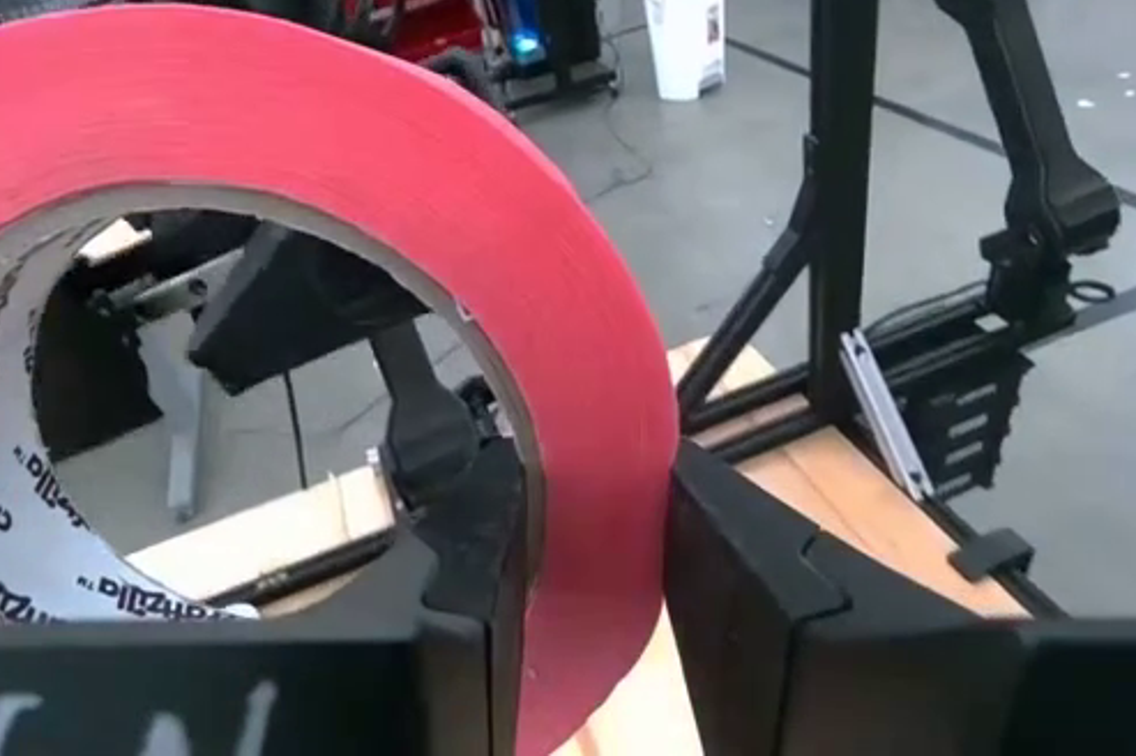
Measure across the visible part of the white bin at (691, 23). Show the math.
Real size ≈ 37.1 cm
Endpoints: (648, 23), (724, 23)
Size in pixels = 724 - 648 = 76 px
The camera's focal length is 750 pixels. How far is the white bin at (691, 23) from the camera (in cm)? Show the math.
Distance from the camera = focal length · real size / size in pixels = 750 · 37.1 / 76 = 366.1 cm
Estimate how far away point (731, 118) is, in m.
3.578
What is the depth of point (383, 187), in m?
0.085
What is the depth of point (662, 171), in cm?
326.8
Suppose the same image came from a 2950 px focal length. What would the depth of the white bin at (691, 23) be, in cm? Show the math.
Distance from the camera = focal length · real size / size in pixels = 2950 · 37.1 / 76 = 1440.1 cm
